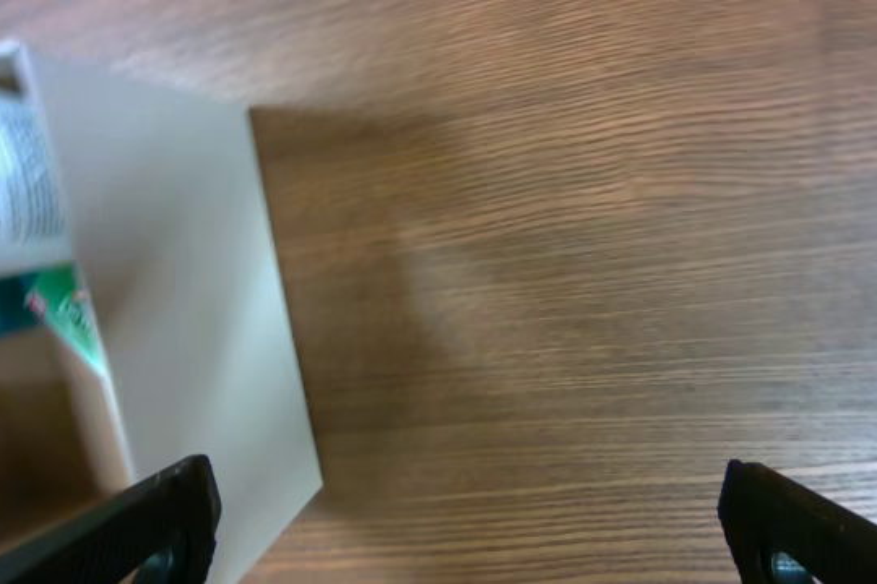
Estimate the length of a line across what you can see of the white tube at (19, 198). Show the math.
Real size ≈ 5.1 cm
Edge pixels: (19, 99), (19, 271)
Size in pixels = 271 - 99 = 172 px
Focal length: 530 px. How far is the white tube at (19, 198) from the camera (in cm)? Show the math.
Depth = focal length * real size / size in pixels = 530 * 5.1 / 172 = 15.7 cm
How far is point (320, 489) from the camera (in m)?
0.265
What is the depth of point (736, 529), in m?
0.091
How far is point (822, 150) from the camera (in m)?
0.201
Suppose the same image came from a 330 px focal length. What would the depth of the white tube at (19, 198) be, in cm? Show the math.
Depth = focal length * real size / size in pixels = 330 * 5.1 / 172 = 9.8 cm
